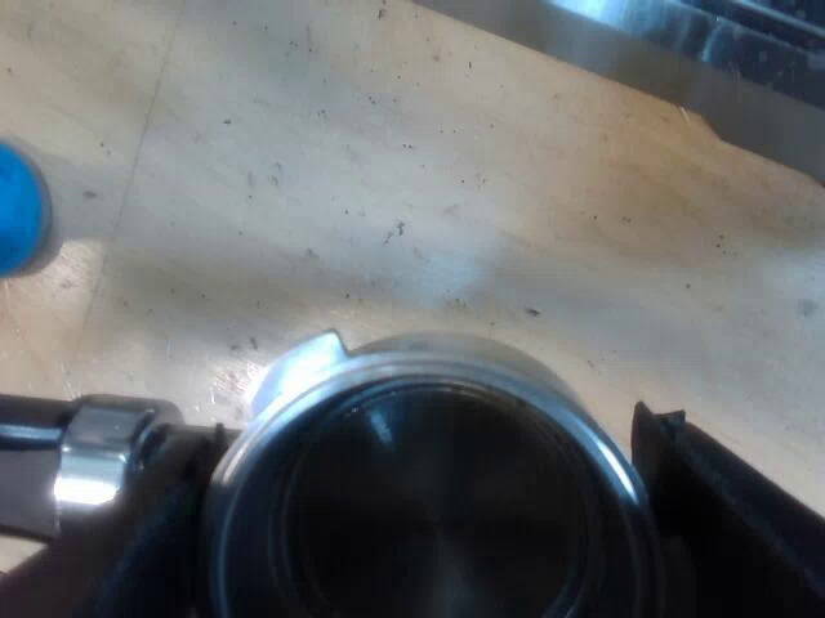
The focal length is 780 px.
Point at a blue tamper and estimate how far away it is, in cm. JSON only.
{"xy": [17, 206], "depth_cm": 26.5}
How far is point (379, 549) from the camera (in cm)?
12.2
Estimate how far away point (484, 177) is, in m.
0.26
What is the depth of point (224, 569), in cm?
10.1
